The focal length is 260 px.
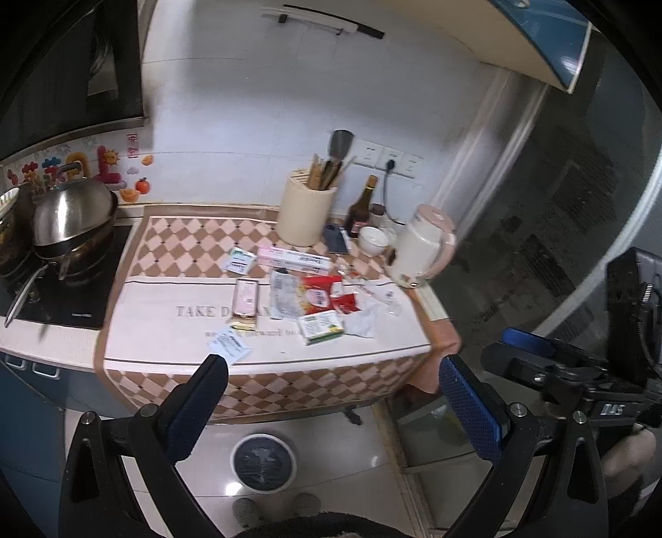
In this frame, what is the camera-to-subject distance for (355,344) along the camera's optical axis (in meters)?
0.602

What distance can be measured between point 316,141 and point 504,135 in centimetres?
64.2

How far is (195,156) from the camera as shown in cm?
61.7

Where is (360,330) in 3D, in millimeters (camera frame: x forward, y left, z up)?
(632, -69, -123)

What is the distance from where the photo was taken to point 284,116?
610 millimetres

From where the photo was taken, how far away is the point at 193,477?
74.5 cm

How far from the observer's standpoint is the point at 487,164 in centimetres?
70.5

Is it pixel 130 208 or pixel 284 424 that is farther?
pixel 284 424

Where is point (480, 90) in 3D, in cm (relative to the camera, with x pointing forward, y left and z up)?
(59.4, -53.2, 68.5)

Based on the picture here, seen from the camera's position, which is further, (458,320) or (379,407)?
(379,407)

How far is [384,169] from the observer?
82.6cm

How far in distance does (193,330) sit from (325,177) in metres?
0.516

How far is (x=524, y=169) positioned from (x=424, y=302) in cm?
55.9

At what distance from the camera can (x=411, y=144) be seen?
0.767 m

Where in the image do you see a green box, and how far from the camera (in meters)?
(321, 327), 0.586 meters

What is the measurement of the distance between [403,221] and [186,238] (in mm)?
847

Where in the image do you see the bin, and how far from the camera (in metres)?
(264,462), 0.874 metres

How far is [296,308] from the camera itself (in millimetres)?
626

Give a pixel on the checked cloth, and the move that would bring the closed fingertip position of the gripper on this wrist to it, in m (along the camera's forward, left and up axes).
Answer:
[174, 236], offset (0.530, 0.487, 0.174)

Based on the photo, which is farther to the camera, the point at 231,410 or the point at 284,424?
the point at 284,424

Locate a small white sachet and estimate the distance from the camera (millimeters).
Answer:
[229,344], 503 millimeters
